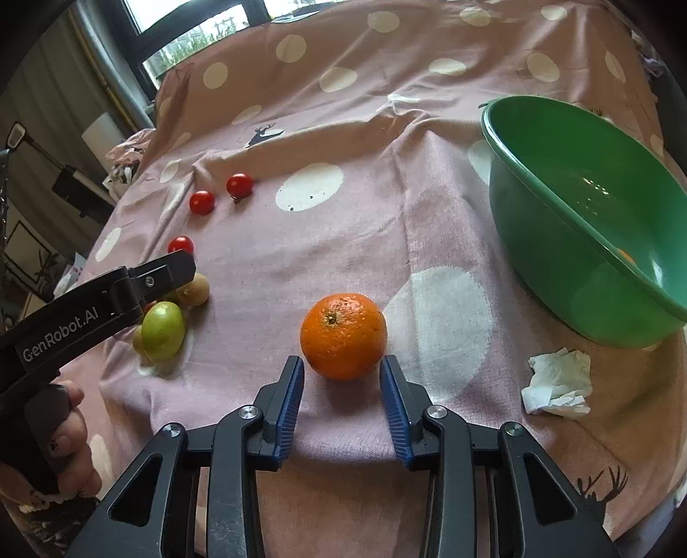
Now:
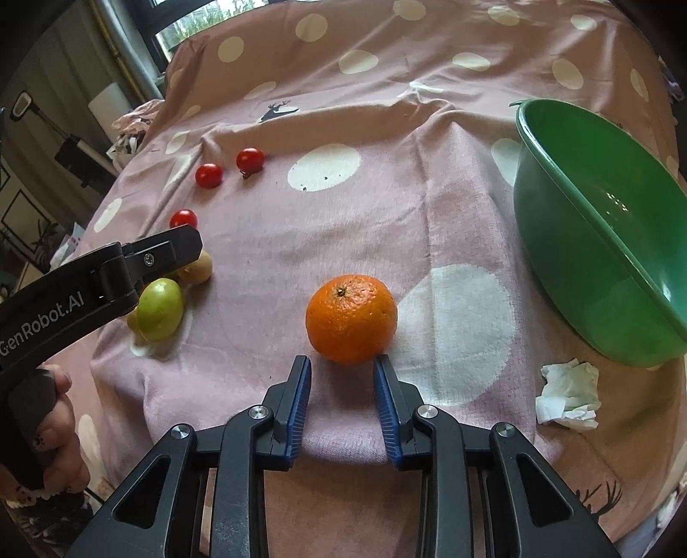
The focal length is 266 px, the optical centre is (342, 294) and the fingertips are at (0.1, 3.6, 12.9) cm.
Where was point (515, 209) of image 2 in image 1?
[491, 208]
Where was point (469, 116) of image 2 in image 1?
[443, 122]
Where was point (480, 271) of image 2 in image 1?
[457, 271]
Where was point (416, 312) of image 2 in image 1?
[400, 317]
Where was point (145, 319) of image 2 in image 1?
[149, 340]
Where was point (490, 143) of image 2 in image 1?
[467, 146]
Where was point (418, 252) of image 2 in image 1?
[399, 260]
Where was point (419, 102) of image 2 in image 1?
[395, 114]
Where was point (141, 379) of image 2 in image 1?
[147, 395]
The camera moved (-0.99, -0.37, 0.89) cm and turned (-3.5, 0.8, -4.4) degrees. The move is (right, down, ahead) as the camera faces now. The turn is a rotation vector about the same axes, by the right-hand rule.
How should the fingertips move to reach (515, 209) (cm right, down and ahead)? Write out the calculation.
Same point in image 1: (491, 208)
Lens distortion: too large to triangulate
Estimated depth ≈ 13.6 cm
Right of the camera ≈ 11.0 cm
Down from the camera ≈ -5.4 cm
From the fingertips = (right, down, depth) - fingertips = (11.0, -5.4, 13.6) - (0.1, 3.6, 12.9) = (10.9, -9.0, 0.7) cm
Between the fingers? no
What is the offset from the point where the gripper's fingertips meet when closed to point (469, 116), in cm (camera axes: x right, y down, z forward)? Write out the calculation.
Same point in image 1: (443, 122)
Lens distortion: too large to triangulate
Estimated depth ≈ 17.6 cm
Right of the camera ≈ 11.3 cm
Down from the camera ≈ -15.9 cm
From the fingertips = (right, down, depth) - fingertips = (11.3, -15.9, 17.6) - (0.1, 3.6, 12.9) = (11.2, -19.5, 4.7) cm
Between the fingers? no
